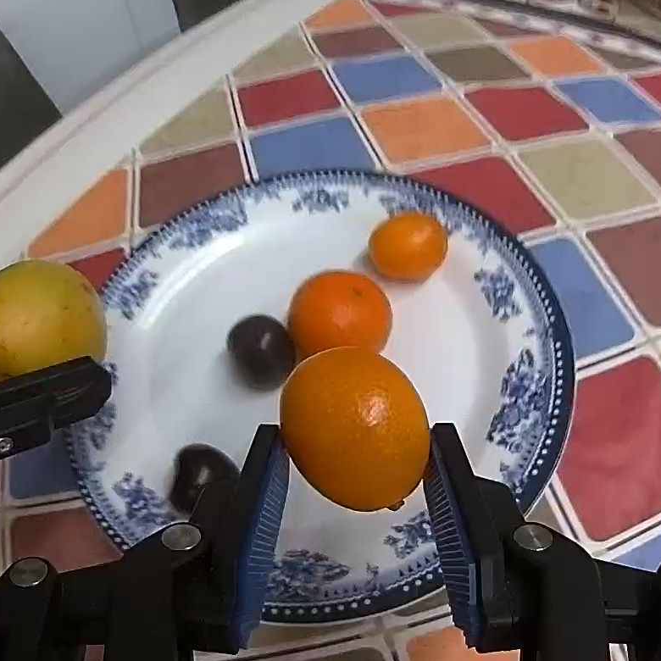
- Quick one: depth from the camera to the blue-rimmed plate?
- 0.214 meters
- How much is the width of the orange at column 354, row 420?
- 0.030 meters
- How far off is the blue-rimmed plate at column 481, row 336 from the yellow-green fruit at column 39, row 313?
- 0.166 meters
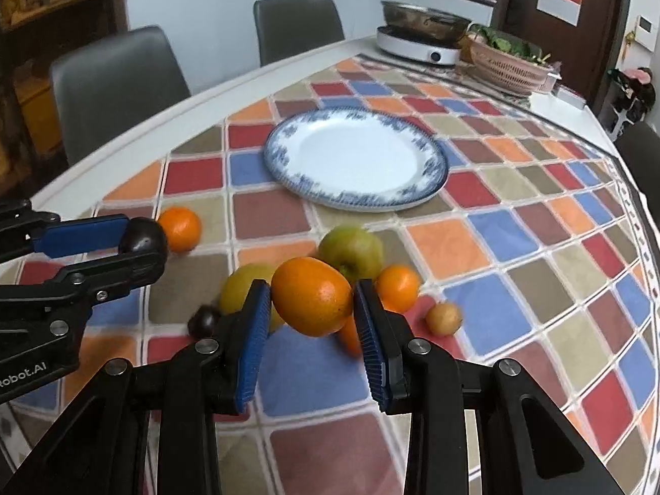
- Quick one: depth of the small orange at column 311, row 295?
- 0.112 meters
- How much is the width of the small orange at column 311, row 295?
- 0.034 meters
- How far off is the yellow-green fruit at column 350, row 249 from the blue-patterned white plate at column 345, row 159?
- 0.172 meters
